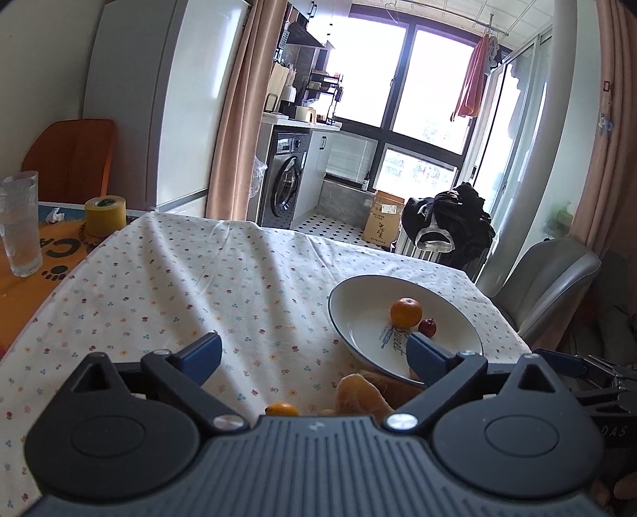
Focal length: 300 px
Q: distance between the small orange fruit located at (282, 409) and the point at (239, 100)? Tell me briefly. Approximately 1.22m.
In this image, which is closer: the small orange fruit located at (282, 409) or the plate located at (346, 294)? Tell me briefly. The small orange fruit is closer to the camera.
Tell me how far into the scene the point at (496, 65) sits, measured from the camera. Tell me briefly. The point at (496, 65) sits about 1.58m away.
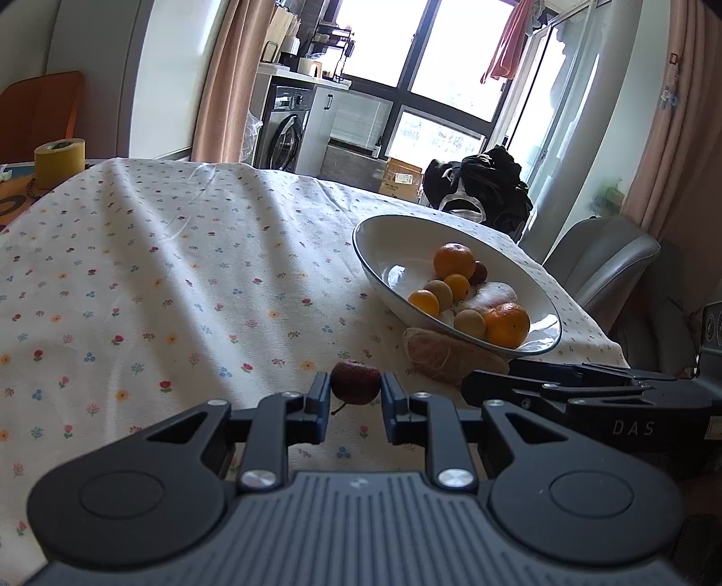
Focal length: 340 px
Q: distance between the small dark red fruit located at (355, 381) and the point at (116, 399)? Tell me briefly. Approximately 0.13m.
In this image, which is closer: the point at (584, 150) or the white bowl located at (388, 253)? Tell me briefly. The white bowl located at (388, 253) is closer to the camera.
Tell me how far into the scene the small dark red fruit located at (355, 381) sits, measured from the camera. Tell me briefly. The small dark red fruit located at (355, 381) sits about 0.14m away.
